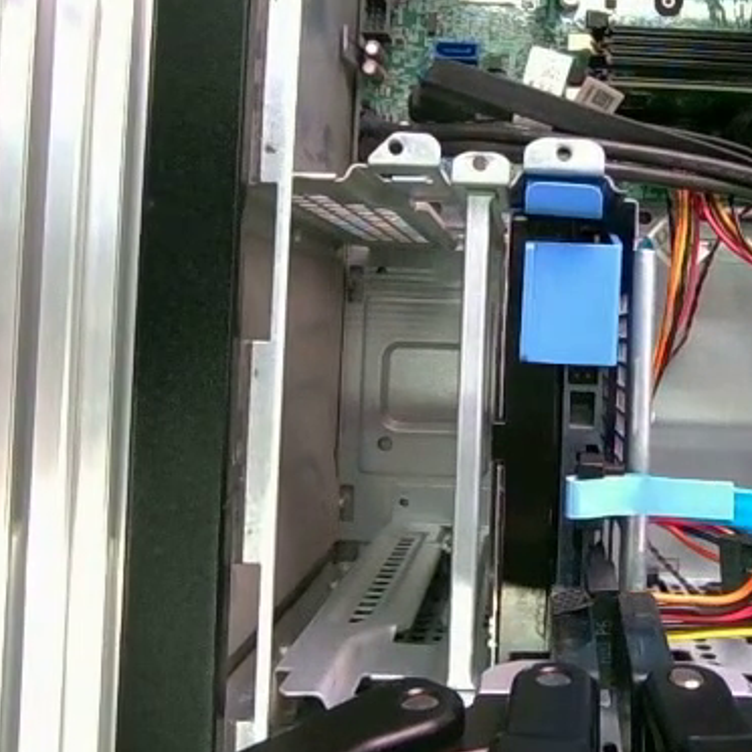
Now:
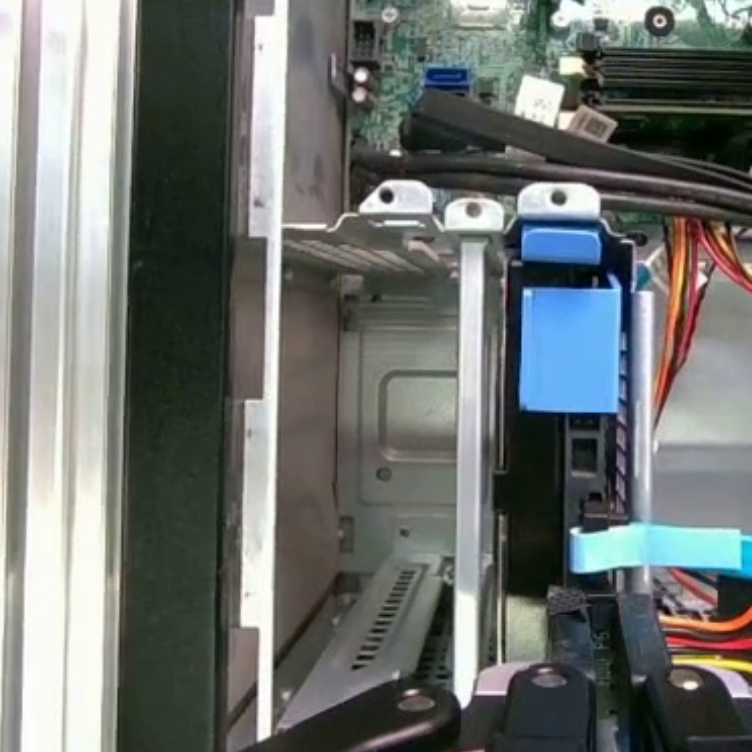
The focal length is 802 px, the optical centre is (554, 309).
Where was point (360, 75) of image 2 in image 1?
[371, 47]
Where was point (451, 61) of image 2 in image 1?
[461, 36]
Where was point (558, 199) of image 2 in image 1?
[564, 153]
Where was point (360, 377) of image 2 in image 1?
[364, 347]
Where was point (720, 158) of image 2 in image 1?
[725, 134]
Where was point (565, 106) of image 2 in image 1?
[572, 80]
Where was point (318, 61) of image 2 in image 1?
[330, 31]
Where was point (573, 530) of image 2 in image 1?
[569, 478]
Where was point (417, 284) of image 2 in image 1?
[422, 255]
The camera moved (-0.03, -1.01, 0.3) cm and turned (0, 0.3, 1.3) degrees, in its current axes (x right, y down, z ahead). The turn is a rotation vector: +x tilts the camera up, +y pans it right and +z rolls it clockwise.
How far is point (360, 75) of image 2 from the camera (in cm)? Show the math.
Match in image 1: (371, 47)
Lens distortion: small
Without the rotation = (371, 47) rotated by (0, -0.3, -1.3) degrees = (361, 51)
Disparity in y = 51 - 75 = -24 px
Pixels from centre = 51 - 309 = -258 px
Depth = (focal length · move down - pixels from centre · move ahead) / disparity = (802 · (-1.01) - (-258) · 0.3) / (-24) = (-810.02 - (-77.4)) / (-24) = -732.62 / (-24) = 30.5 cm
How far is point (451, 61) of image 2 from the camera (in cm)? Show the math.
Match in image 1: (461, 36)
Lens distortion: small
Without the rotation = (461, 36) rotated by (0, -0.3, -1.3) degrees = (451, 38)
Disparity in y = 38 - 61 = -23 px
Pixels from centre = 38 - 309 = -271 px
Depth = (focal length · move down - pixels from centre · move ahead) / disparity = (802 · (-1.01) - (-271) · 0.3) / (-23) = (-810.02 - (-81.3)) / (-23) = -728.72 / (-23) = 31.7 cm
